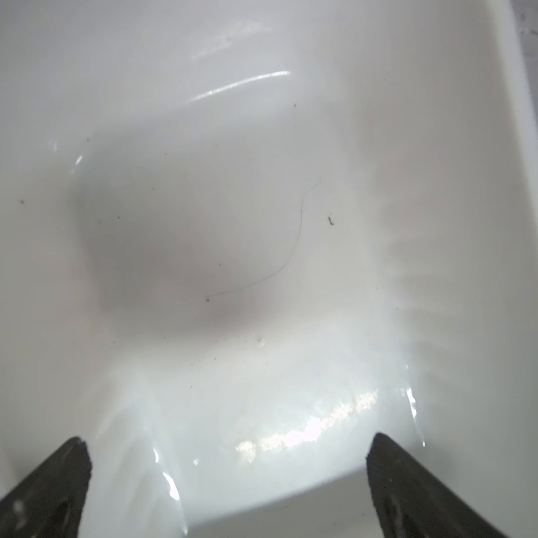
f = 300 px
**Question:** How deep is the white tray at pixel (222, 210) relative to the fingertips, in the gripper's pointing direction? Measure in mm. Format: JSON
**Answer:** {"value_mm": 76}

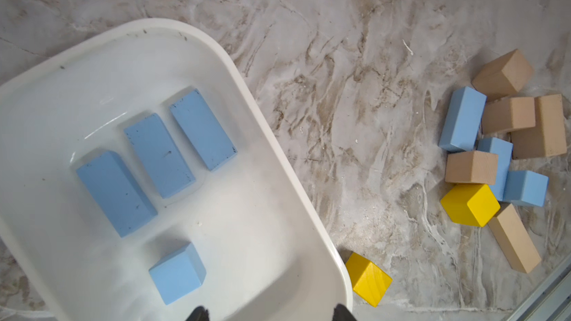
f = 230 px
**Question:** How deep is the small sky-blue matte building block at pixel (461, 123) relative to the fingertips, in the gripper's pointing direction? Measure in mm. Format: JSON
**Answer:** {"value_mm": 178}

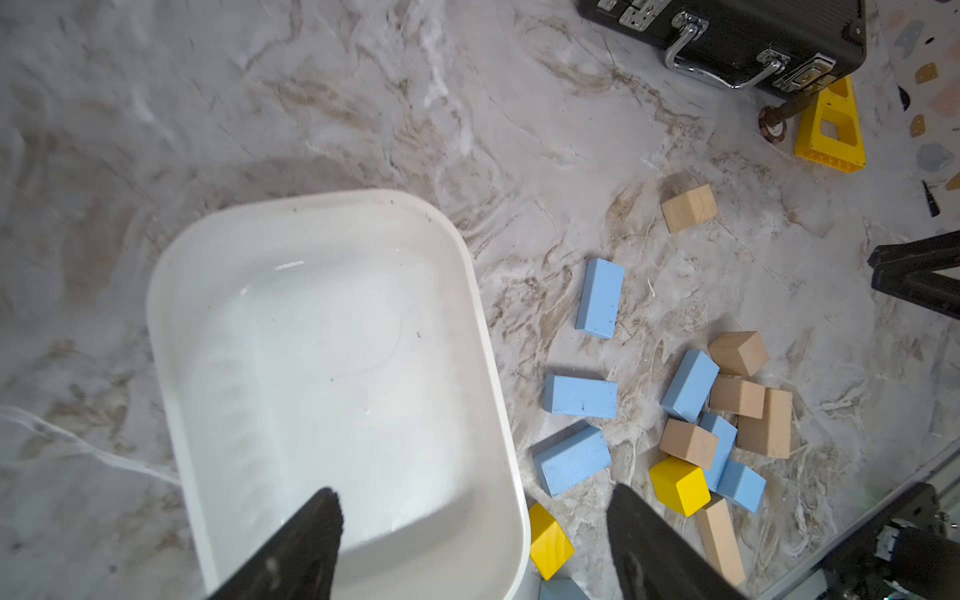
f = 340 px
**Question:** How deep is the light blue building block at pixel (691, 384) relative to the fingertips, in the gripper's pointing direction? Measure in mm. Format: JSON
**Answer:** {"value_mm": 184}

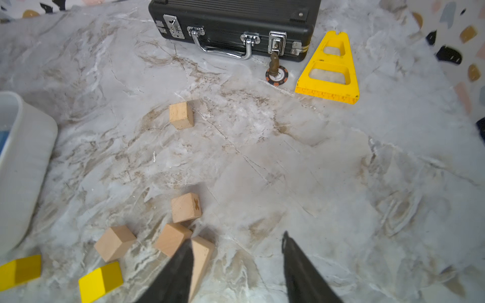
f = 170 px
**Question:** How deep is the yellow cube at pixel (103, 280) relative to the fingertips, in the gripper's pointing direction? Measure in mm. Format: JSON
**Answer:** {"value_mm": 56}

